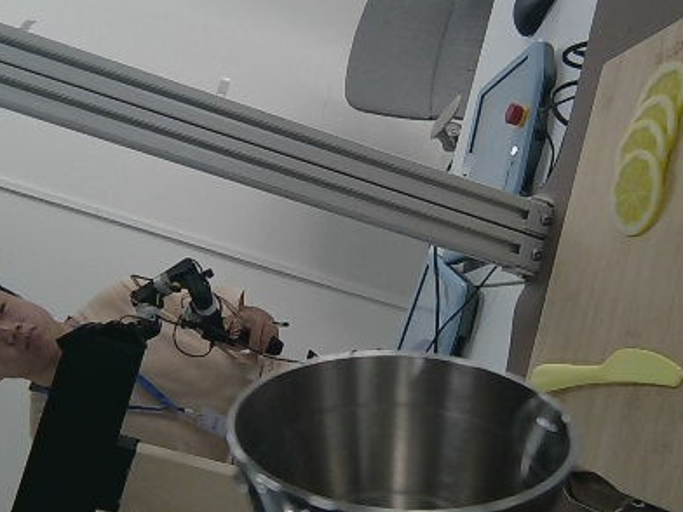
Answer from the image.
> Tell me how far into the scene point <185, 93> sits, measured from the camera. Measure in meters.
0.66 m from the camera.
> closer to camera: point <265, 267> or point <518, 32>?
It looks like point <518, 32> is nearer.
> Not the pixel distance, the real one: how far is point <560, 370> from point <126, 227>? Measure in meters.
Looks like 2.15 m.
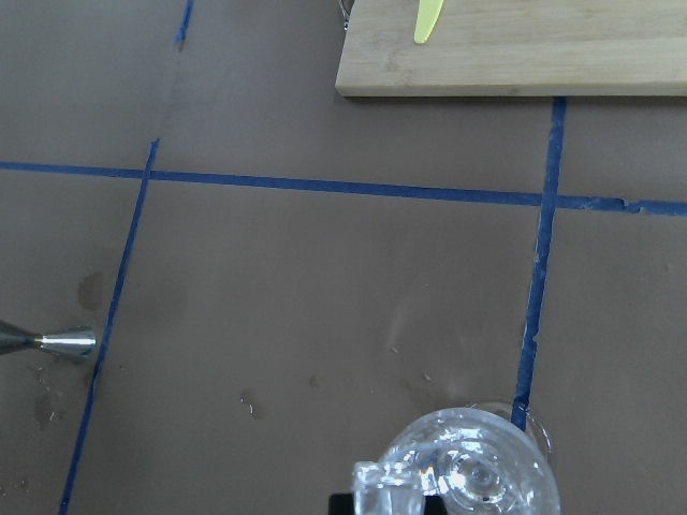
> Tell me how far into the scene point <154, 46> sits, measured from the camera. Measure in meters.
0.57 m from the camera.
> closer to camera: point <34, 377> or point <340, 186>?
It looks like point <340, 186> is nearer.
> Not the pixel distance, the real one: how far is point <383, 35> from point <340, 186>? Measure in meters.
Looks like 0.14 m.
